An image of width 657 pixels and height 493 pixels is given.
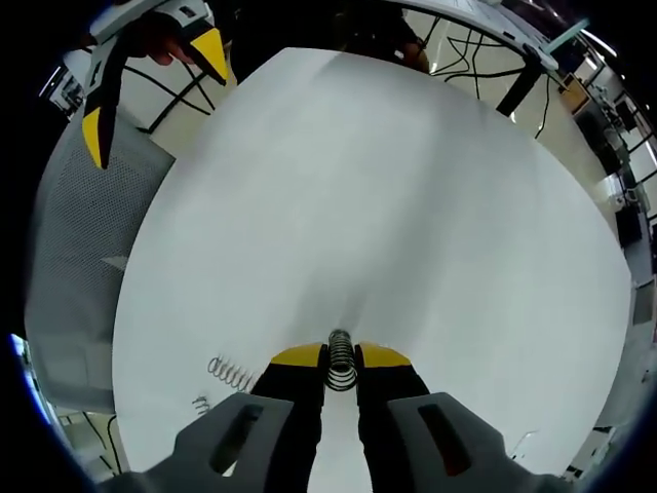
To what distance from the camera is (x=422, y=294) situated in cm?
16.7

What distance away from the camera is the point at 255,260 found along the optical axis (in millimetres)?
172

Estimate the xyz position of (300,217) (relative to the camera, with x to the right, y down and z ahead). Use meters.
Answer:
(-0.031, -0.029, 0.180)

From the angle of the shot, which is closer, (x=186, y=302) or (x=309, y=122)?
(x=186, y=302)

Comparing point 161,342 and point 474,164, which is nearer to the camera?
point 161,342

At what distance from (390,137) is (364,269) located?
0.14 m

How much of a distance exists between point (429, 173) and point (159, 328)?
0.32 m

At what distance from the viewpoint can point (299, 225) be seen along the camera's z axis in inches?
7.04

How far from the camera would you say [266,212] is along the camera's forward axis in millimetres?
181

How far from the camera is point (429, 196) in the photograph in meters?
0.18

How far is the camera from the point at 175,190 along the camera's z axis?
18.9 centimetres

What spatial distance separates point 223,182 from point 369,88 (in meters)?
0.21

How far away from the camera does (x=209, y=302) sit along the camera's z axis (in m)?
0.16

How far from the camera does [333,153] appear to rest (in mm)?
194

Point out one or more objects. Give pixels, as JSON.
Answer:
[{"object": "spring", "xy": [340, 376]}]

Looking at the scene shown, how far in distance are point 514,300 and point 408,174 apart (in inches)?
6.74

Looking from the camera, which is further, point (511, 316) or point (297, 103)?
point (297, 103)

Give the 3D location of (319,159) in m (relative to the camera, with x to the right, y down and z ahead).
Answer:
(-0.016, -0.086, 0.193)
